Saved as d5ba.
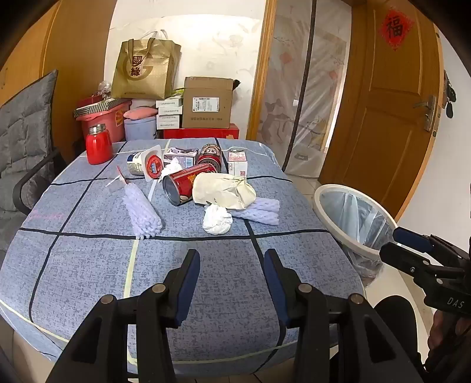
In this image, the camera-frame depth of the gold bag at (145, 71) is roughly 56.8 centimetres.
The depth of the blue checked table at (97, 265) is 16.6 centimetres.
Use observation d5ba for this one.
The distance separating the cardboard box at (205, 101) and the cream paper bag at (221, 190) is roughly 72.5 centimetres.
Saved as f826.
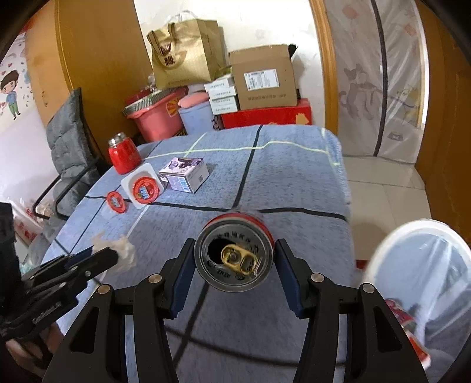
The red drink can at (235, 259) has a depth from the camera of 10.0 centimetres.
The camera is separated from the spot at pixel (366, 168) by 97.3 centimetres.
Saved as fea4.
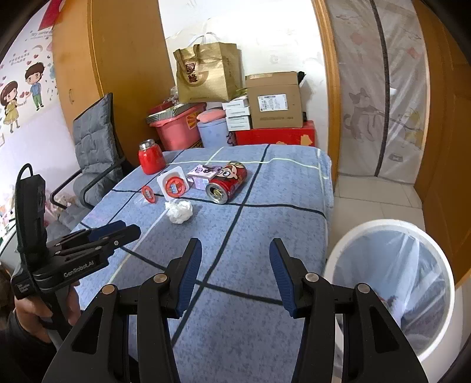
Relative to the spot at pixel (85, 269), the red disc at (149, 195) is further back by 27.7 centimetres.
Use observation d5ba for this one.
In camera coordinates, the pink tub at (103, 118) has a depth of 60.0 centimetres.
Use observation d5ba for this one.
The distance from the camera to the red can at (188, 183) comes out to 26.9 centimetres.
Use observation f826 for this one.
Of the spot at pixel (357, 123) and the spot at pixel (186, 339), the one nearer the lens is the spot at pixel (186, 339).
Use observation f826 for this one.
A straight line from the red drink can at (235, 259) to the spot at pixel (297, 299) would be 4.3 centimetres long.
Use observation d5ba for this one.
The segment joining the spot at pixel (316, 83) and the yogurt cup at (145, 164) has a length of 145.0 centimetres.
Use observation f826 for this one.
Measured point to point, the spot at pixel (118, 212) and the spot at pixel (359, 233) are 89.5 centimetres apart.
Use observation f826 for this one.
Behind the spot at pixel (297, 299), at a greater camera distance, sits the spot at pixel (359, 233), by 61.6 centimetres.
